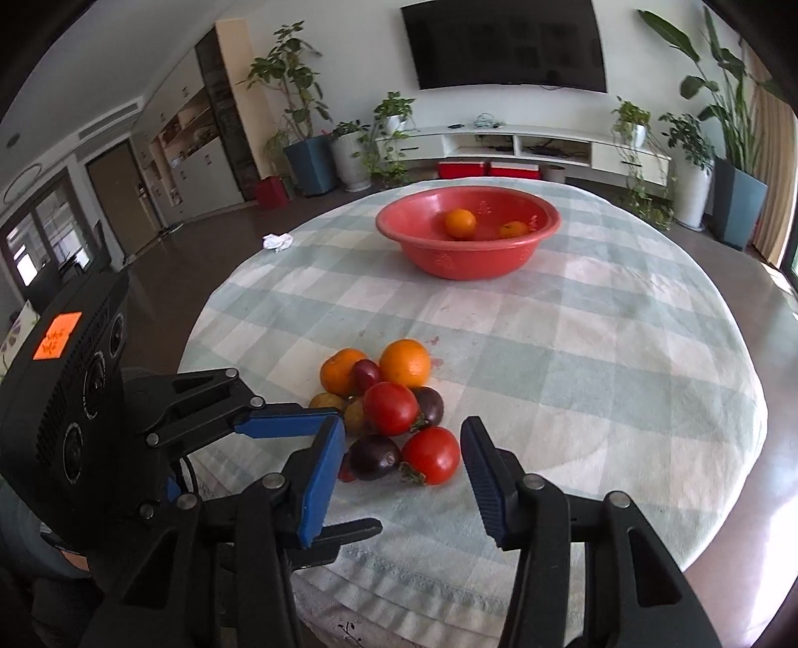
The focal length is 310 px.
Prompt: Tell me the distance between the camera and the red plastic basin located at (411, 221). I need it in centimetres. Leave out the unit.
Response: 35.3

Prompt: Grasp planning: width of the tomato located at (389, 405), in centimetres? Leave out the unit.
Response: 3.1

Prompt: what is distance of the white tissue located at (273, 242) to the camera
I need it in centimetres. Leave out the unit.
Response: 43.3

